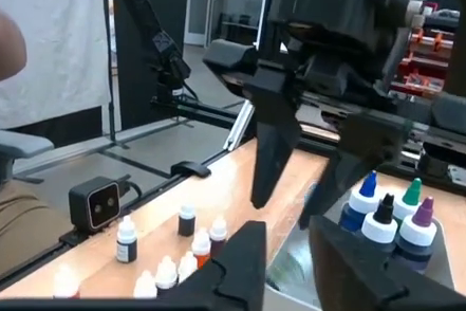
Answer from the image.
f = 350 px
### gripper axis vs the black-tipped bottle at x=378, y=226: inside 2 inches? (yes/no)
No

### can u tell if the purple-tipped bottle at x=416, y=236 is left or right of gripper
right

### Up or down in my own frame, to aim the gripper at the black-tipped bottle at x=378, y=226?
down

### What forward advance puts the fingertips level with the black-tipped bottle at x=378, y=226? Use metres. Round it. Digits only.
0.16

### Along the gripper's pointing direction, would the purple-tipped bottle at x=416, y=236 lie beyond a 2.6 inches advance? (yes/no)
Yes

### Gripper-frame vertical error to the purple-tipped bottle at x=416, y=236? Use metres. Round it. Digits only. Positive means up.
-0.10

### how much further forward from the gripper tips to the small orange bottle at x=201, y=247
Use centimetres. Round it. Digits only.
19

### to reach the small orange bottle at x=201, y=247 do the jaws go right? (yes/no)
No

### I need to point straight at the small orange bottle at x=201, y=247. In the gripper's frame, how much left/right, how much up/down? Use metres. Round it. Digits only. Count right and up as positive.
-0.06, -0.13

